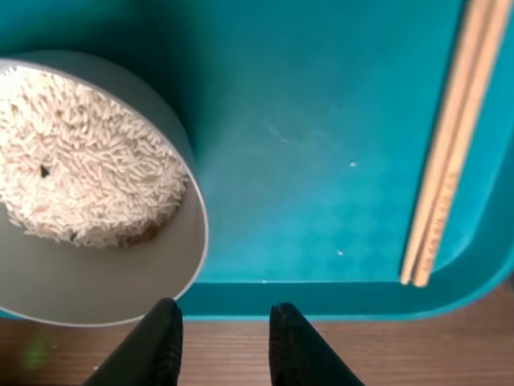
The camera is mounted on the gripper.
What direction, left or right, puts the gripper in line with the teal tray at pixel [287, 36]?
The teal tray at pixel [287, 36]? right.
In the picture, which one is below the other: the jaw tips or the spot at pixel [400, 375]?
The spot at pixel [400, 375] appears below the jaw tips in the picture.
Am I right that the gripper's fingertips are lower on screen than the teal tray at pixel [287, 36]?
Yes.
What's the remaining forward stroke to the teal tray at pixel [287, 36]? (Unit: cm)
The teal tray at pixel [287, 36]: 9.3 centimeters.
